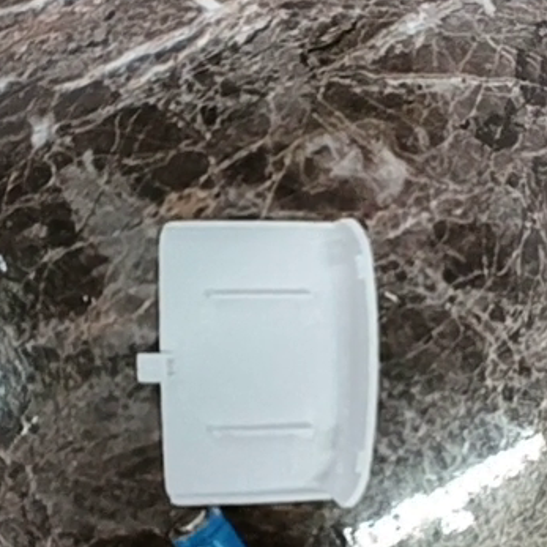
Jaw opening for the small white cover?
Approx. 4.0 cm

